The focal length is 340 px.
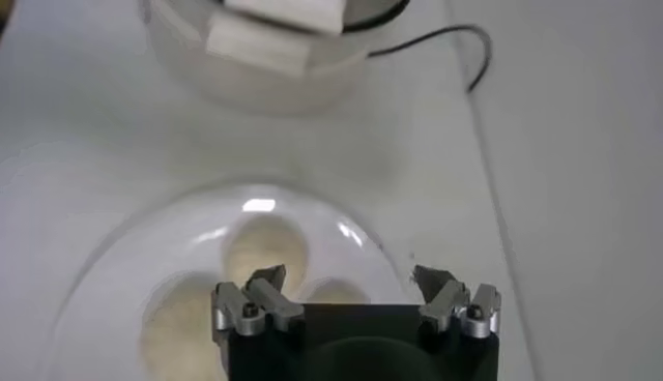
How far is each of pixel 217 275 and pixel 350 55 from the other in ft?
0.965

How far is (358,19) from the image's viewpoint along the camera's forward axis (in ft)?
1.032

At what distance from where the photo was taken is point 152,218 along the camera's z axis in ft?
1.011

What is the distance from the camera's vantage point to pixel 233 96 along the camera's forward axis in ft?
1.247

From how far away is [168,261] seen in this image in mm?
308

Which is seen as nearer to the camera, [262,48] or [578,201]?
[262,48]

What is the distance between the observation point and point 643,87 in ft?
1.109

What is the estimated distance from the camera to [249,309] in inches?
5.70

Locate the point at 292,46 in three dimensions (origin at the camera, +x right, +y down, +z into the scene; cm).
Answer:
(-4.3, -14.7, 34.1)

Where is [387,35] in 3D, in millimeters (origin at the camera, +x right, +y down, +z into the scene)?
(72, -214, 464)

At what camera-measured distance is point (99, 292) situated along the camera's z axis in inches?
11.31

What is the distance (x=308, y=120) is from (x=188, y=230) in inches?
7.01

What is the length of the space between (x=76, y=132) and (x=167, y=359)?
23.3 cm

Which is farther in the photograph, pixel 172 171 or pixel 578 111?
pixel 578 111

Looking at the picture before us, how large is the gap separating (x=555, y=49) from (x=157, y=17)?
0.497 metres

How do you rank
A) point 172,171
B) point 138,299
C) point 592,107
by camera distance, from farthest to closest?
point 592,107 > point 172,171 > point 138,299

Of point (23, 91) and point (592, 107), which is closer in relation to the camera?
point (23, 91)

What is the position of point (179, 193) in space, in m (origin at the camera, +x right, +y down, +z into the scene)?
(-0.152, 0.001, 0.330)

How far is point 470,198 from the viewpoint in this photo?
0.428 metres

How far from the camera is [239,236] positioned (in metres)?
0.332

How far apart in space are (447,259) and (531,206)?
155mm

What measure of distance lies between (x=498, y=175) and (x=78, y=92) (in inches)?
19.50

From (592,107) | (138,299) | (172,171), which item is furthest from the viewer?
(592,107)
